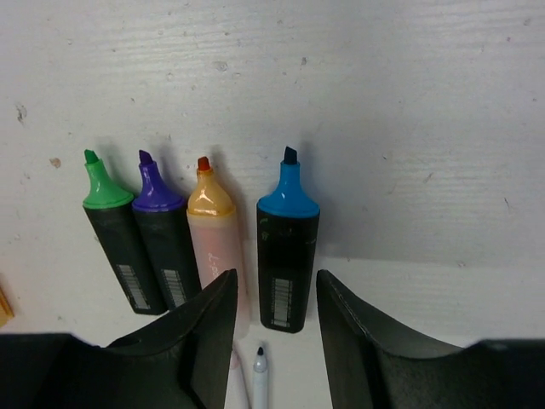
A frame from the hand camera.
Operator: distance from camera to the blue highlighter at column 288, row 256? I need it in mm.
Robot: 149 millimetres.
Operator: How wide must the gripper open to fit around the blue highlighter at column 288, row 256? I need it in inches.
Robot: 1.0 inches.
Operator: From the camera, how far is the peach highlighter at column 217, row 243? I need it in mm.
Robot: 158 millimetres.
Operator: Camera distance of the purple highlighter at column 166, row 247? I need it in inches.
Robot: 6.4 inches.
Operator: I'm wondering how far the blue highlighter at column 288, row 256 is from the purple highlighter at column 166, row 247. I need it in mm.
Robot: 61 millimetres.
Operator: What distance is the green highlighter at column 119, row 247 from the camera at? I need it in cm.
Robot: 16.9 centimetres.
